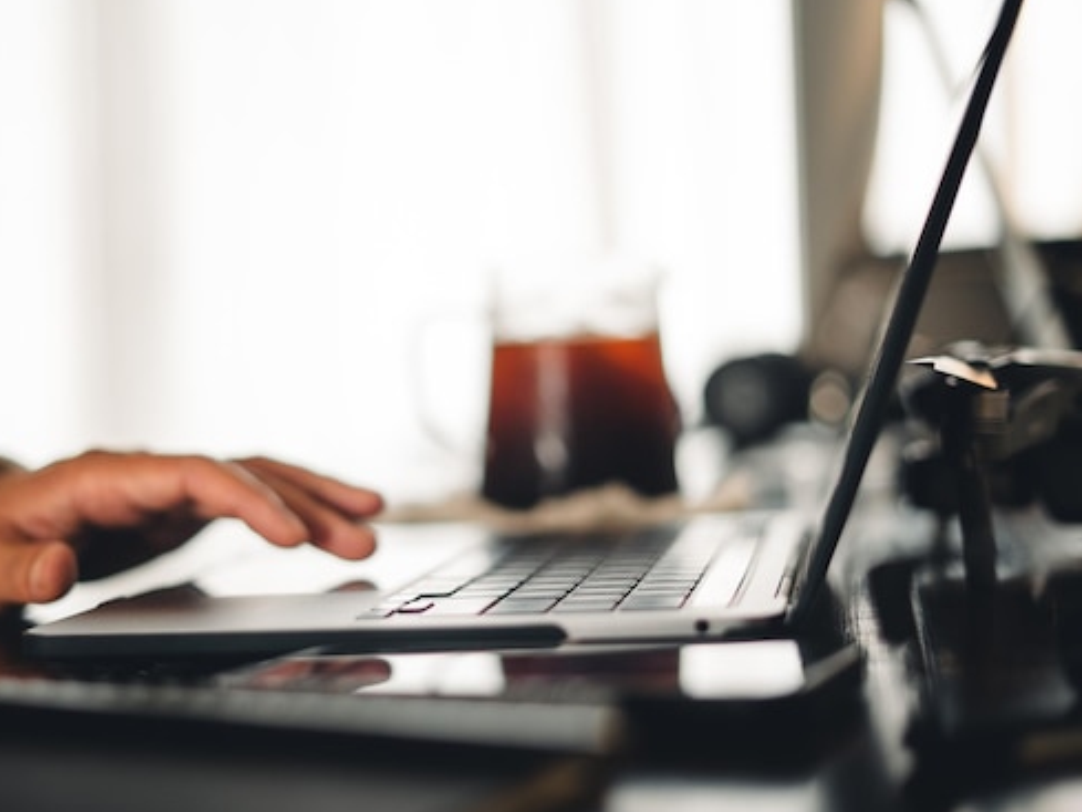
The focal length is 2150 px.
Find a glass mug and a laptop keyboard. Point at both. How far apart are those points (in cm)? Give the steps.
Glass mug: at (576, 386), depth: about 89.9 cm
Laptop keyboard: at (589, 571), depth: about 64.1 cm
Difference in the image plane: about 6.2 cm
Depth difference = 89.9 - 64.1 = 25.8 cm
Distance = sqrt(difference in the image plane^2 + depth difference^2) = sqrt(6.2^2 + 25.8^2) = 26.5 cm
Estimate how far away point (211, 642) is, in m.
0.540
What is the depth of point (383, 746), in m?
0.431
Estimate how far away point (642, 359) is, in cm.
91.3
